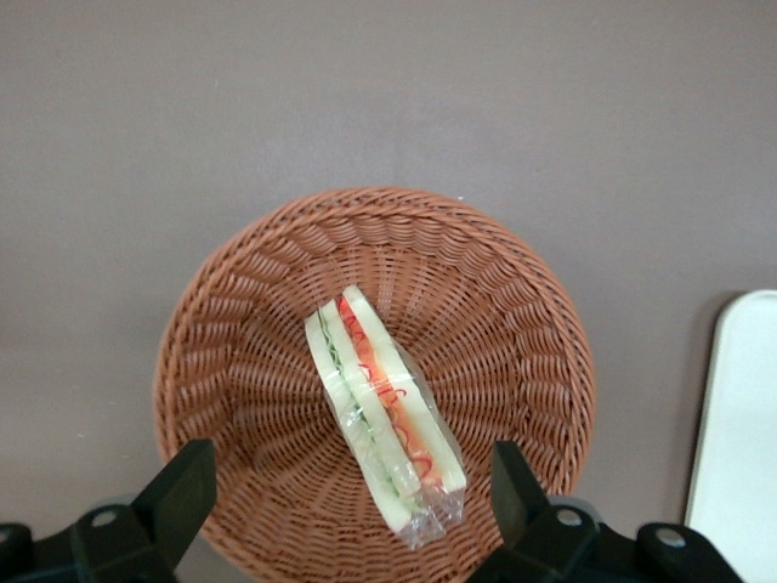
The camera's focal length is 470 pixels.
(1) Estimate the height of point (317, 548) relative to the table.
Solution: 2.8cm
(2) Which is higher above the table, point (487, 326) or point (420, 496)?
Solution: point (420, 496)
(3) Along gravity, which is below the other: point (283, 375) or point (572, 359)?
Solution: point (283, 375)
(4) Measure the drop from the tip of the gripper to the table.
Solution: 19.9cm
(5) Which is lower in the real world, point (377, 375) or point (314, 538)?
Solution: point (314, 538)
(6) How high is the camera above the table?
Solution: 35.5cm
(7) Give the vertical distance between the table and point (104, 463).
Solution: 0.0cm
